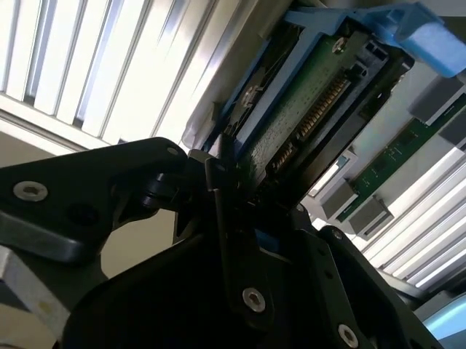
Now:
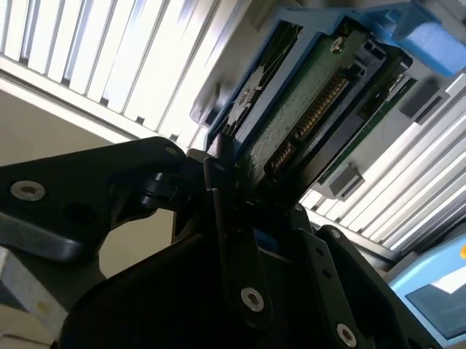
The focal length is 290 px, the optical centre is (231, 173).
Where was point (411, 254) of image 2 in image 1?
[442, 293]
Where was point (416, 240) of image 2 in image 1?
[445, 277]
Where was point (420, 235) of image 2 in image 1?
[450, 272]
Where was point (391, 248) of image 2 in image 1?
[416, 285]
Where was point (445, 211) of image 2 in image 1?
out of view
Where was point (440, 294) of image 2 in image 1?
out of view
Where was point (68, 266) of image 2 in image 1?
on the gripper
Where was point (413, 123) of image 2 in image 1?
[453, 149]
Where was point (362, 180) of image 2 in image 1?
[390, 217]
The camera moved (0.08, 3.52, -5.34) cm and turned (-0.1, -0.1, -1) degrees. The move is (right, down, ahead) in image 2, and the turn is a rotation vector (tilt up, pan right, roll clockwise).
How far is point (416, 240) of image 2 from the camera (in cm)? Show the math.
Same point in image 1: (445, 277)
Lens distortion: small
Without the rotation = (445, 277) rotated by (0.1, 0.1, 1) degrees = (444, 280)
Shift in y = 280 - 240 = 40 px
Pixels from centre = 280 - 173 = 107 px
Depth = (focal length × move down - pixels from centre × move ahead) / shift = (290 × 3.52 - 107 × (-5.34)) / 40 = (1020.8 - (-571.38)) / 40 = 1592.18 / 40 = 39.8 cm
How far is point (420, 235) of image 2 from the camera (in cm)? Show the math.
Same point in image 1: (450, 272)
Lens distortion: small
Without the rotation = (450, 272) rotated by (0.1, 0.1, 1) degrees = (449, 275)
Shift in y = 275 - 235 = 40 px
Pixels from centre = 275 - 173 = 102 px
Depth = (focal length × move down - pixels from centre × move ahead) / shift = (290 × 3.52 - 102 × (-5.34)) / 40 = (1020.8 - (-544.68)) / 40 = 1565.48 / 40 = 39.1 cm
